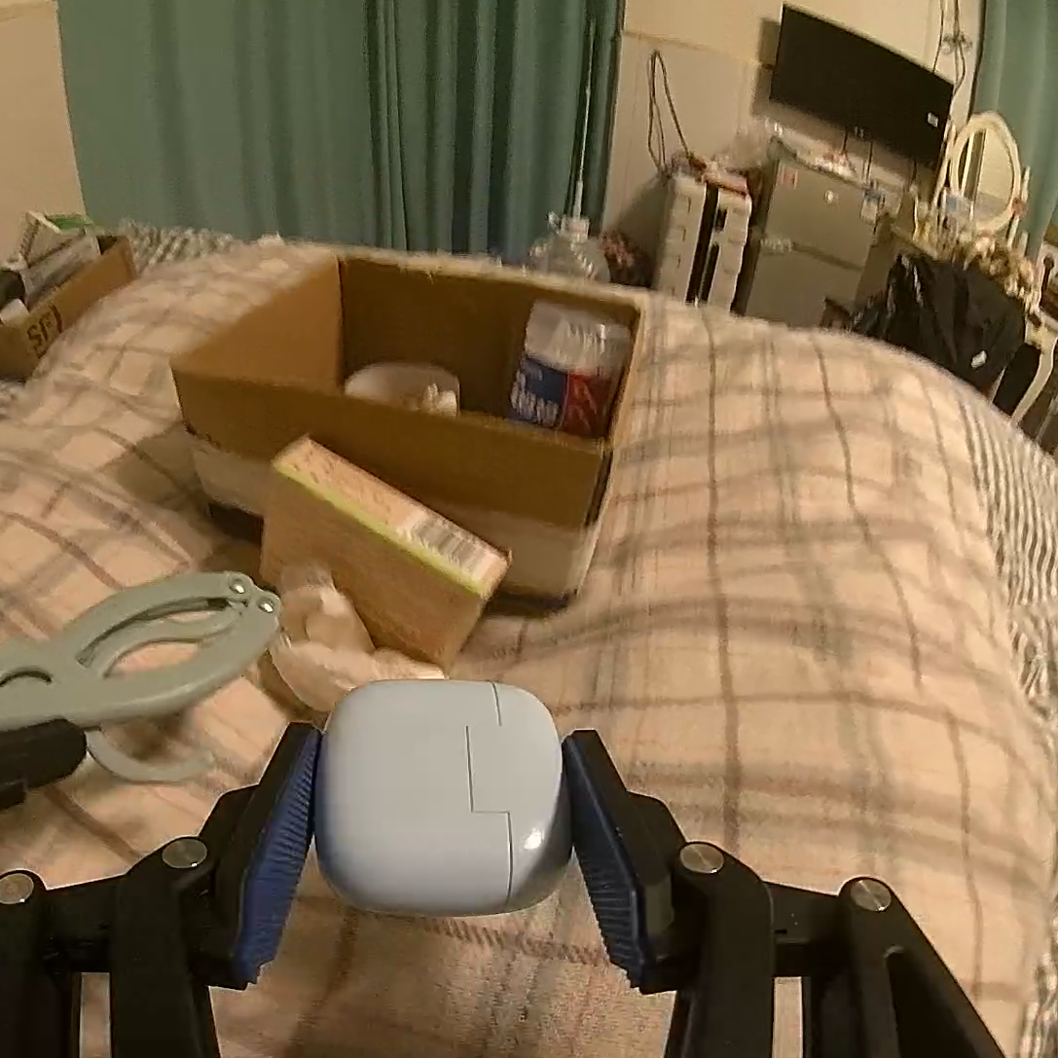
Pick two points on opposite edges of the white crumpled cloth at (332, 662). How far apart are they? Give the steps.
Physical size ≈ 4.6 cm
Opposite edges: (296, 706), (364, 625)
Size in the image = √((364 − 296)² + (706 − 625)²) = 106 px
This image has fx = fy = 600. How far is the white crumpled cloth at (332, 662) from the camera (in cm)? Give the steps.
Depth = focal length × physical size ÷ size in the image = 600 × 4.6 ÷ 106 = 26.0 cm
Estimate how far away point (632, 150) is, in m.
1.74
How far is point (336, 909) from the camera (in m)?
0.14
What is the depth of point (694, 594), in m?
0.24
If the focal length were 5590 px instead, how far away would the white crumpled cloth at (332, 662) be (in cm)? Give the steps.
Depth = focal length × physical size ÷ size in the image = 5590 × 4.6 ÷ 106 = 242.6 cm
